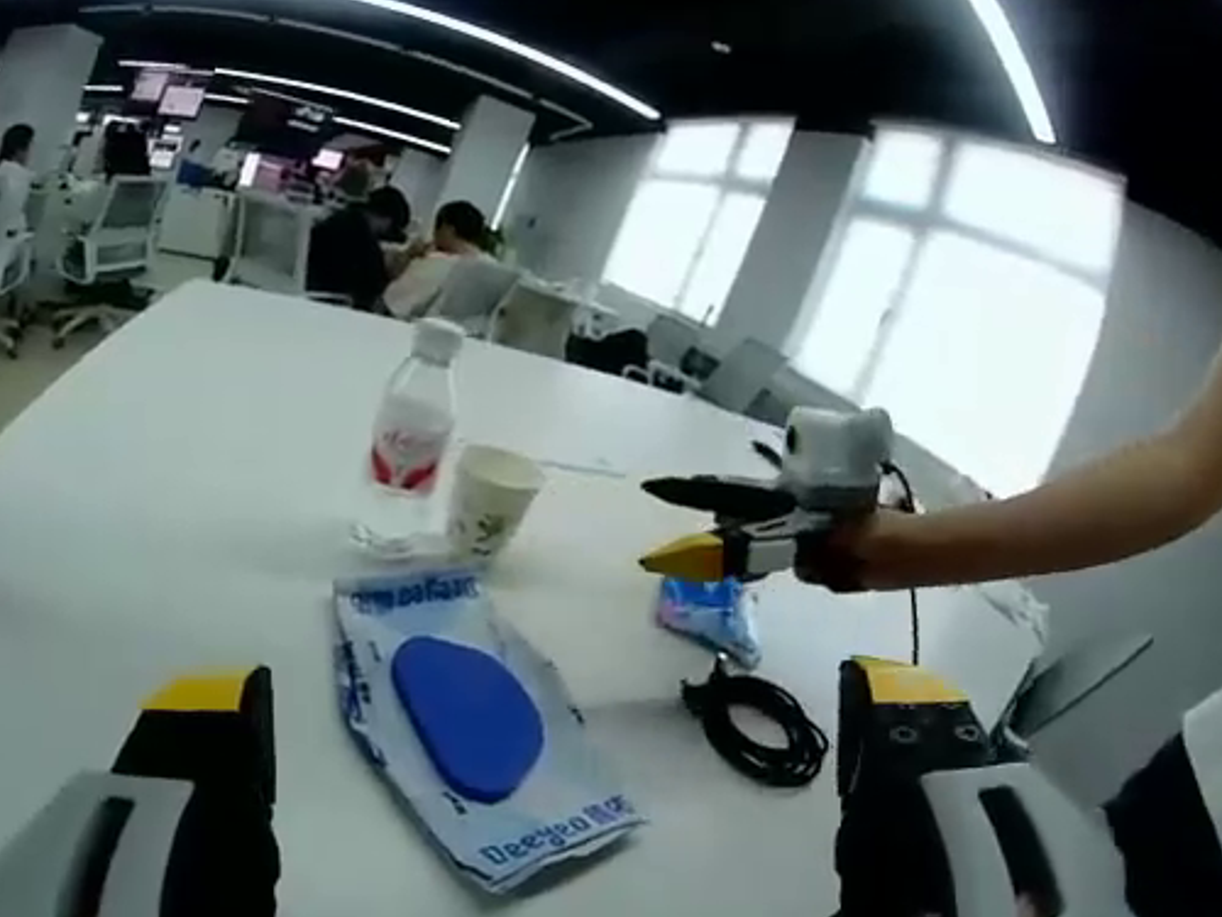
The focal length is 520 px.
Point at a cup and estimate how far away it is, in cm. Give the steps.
Location: (497, 482)
Edges: (454, 496), (523, 513)
Apparent span = √((523 − 454)² + (513 − 496)²) = 71 px
True span ≈ 5.3 cm
Depth = focal length × true span / apparent span = 520 × 5.3 / 71 = 38.8 cm
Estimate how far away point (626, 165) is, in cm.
464.5
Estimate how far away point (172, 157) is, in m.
2.30
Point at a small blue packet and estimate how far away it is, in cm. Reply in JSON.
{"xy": [709, 612], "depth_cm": 40.3}
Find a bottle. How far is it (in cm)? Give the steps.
Location: (416, 421)
Edges: (375, 429), (444, 445)
Apparent span = √((444 − 375)² + (445 − 429)²) = 71 px
True span ≈ 4.8 cm
Depth = focal length × true span / apparent span = 520 × 4.8 / 71 = 35.2 cm
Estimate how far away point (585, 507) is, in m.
0.58
